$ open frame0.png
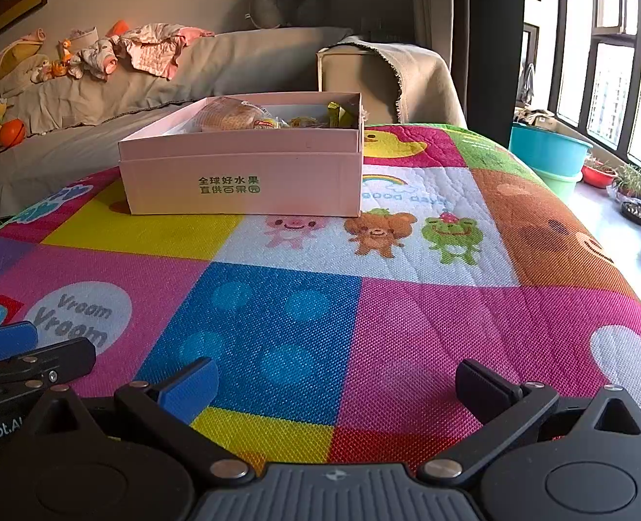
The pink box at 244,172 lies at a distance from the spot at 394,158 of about 20.2 centimeters.
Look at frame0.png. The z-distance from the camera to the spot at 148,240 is 25.5 centimeters.
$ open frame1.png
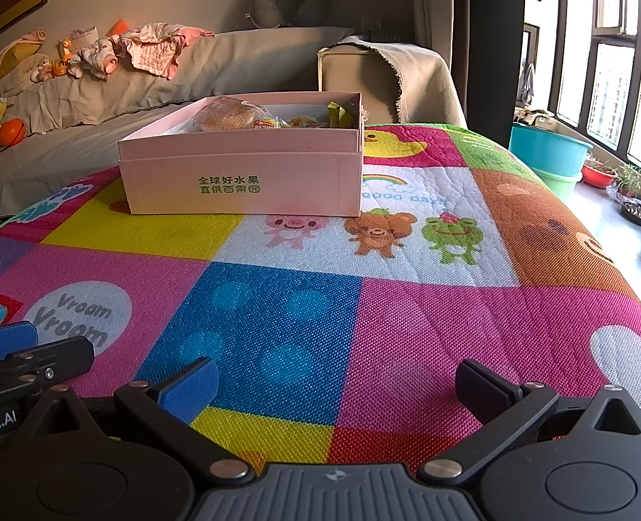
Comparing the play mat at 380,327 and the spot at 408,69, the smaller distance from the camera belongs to the play mat at 380,327.
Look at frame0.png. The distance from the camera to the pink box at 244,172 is 25.9 centimeters.
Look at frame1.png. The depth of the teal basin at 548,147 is 107.3 centimeters.
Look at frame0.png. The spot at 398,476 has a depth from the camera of 5.2 centimeters.
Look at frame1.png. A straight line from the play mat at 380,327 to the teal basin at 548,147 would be 126.9 centimeters long.
